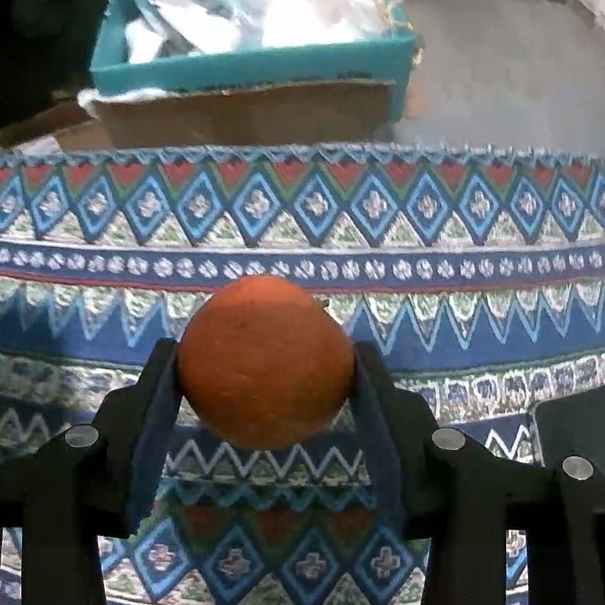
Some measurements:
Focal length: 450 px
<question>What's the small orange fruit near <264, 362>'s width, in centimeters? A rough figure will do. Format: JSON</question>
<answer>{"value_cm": 4}</answer>
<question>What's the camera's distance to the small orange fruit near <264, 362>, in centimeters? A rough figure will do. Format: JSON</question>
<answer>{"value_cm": 9}</answer>
